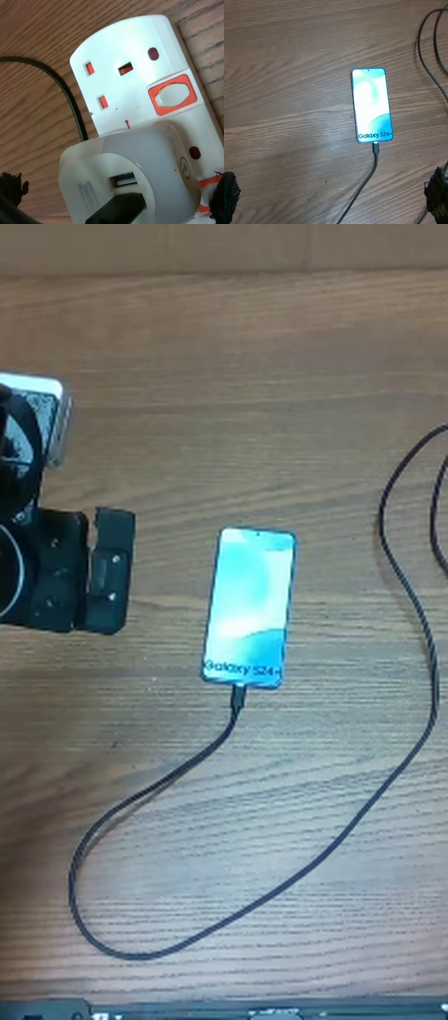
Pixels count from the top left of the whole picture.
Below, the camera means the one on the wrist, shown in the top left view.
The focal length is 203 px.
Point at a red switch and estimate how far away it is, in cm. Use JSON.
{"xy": [173, 94], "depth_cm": 10.3}
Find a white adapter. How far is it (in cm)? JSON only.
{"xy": [128, 174], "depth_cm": 8.1}
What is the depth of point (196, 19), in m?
0.114
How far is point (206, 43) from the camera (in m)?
0.113
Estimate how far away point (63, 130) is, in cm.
17.8
